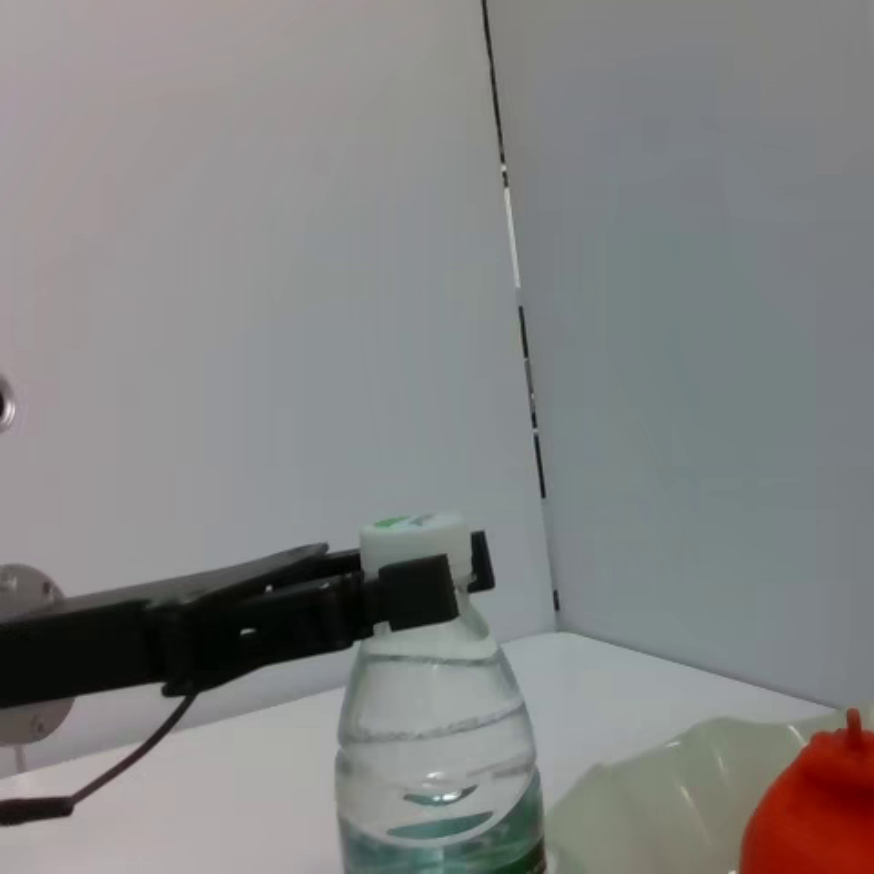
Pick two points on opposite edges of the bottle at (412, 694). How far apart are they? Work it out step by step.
Physical size ~ 5.3 cm
Edges: (345, 694), (521, 694)
Apparent size = 521 - 345 = 176 px
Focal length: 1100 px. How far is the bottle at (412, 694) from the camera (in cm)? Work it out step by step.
Depth = focal length * physical size / apparent size = 1100 * 5.3 / 176 = 33.1 cm
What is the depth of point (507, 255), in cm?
90.5
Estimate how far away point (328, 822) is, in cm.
57.3
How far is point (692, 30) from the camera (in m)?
0.683
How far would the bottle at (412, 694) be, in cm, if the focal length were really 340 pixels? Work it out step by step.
Depth = focal length * physical size / apparent size = 340 * 5.3 / 176 = 10.2 cm
